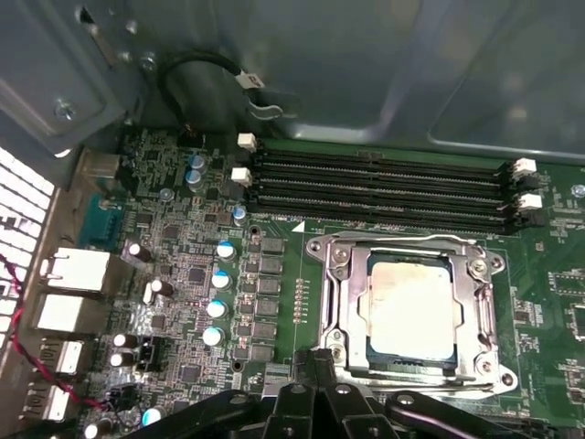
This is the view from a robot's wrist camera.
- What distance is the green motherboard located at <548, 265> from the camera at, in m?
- 0.189 m.
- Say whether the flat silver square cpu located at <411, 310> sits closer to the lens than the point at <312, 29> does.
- No.
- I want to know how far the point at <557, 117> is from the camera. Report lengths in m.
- 0.176 m.
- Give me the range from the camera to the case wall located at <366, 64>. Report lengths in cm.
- 15.7 cm.
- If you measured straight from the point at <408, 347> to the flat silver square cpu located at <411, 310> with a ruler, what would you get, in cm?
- 1.7 cm.
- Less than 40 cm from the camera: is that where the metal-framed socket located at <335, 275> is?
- Yes.
